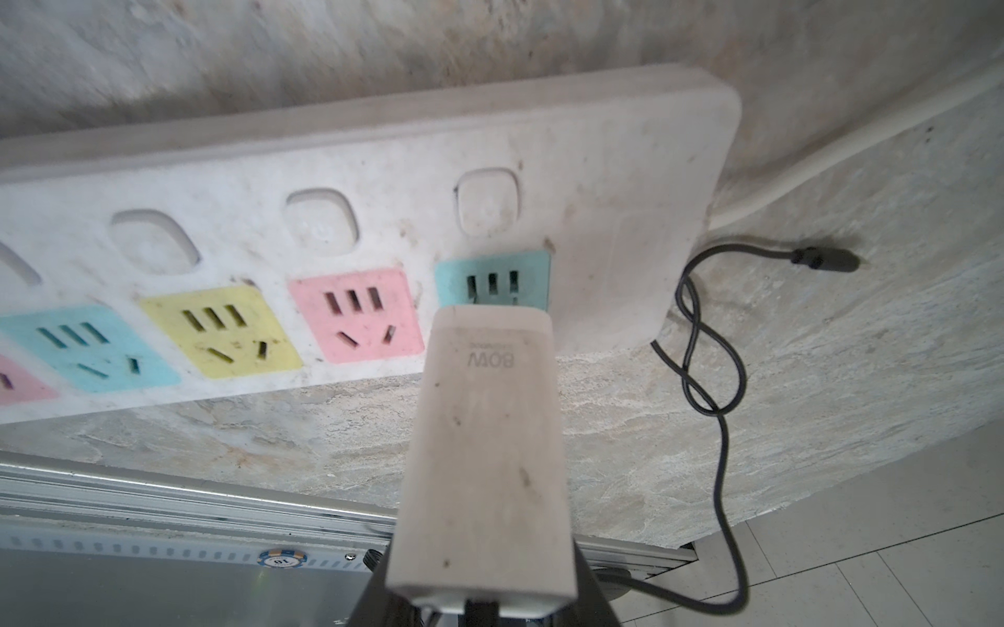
A grasp on the white boxy plug requires a jaw opening of about 3.4 cm.
Of the white boxy plug and the teal end socket, the camera is farther from the teal end socket.
As the crow flies, the white boxy plug at column 489, row 434 to the teal end socket at column 492, row 280 is 4.9 cm.
